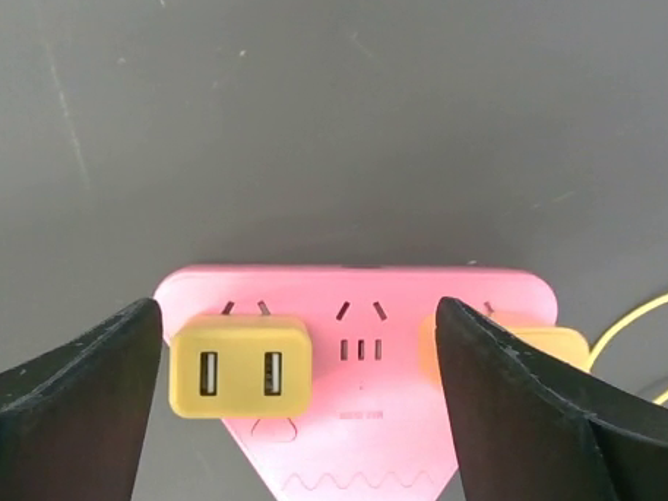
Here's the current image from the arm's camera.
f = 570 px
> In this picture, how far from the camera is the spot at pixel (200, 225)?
Somewhere near 22.7 centimetres.
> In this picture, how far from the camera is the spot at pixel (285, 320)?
Somewhere near 19.3 centimetres.
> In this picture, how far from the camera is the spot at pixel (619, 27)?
Somewhere near 23.1 centimetres.
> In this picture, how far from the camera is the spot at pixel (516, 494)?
Somewhere near 9.7 centimetres.
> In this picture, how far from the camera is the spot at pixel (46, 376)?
Somewhere near 9.2 centimetres.
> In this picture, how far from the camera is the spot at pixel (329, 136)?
Somewhere near 22.6 centimetres.
